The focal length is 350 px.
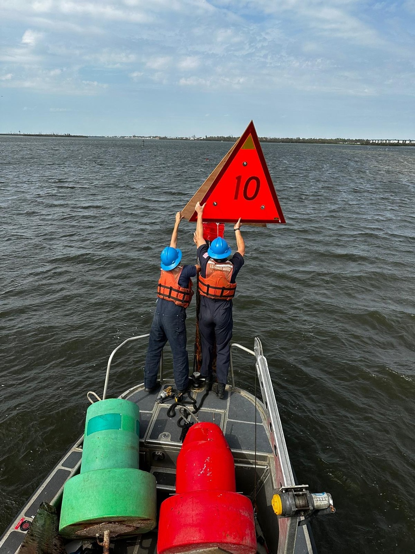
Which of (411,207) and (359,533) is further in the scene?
(411,207)

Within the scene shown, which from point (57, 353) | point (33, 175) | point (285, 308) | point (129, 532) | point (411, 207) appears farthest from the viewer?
point (33, 175)

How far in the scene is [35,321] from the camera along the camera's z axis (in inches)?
412

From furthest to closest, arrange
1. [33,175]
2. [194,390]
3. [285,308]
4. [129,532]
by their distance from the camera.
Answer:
[33,175]
[285,308]
[194,390]
[129,532]

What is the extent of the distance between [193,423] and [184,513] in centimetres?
186

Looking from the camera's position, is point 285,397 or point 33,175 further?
point 33,175

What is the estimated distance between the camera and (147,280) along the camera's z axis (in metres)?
13.6

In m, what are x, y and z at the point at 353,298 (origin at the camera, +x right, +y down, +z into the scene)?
(5.08, 0.74, 12.23)

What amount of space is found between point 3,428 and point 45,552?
15.9 feet

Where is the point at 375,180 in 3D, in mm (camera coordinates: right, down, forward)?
(21164, -12139, 44250)

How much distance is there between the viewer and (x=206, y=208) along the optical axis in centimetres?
475

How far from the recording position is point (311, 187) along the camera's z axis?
37156 mm

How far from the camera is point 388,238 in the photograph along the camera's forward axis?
61.8 feet

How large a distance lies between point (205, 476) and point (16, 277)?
494 inches

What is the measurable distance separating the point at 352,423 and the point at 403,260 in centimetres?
1077

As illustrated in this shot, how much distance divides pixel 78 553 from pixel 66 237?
54.6 feet

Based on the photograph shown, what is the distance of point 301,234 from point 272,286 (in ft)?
24.8

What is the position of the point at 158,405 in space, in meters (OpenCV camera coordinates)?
(-0.71, 1.84, 5.04)

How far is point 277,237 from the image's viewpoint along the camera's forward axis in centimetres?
1927

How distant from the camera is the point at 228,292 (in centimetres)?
481

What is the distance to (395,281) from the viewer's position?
13531 millimetres

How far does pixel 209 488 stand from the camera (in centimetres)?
318

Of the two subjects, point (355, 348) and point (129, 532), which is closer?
point (129, 532)
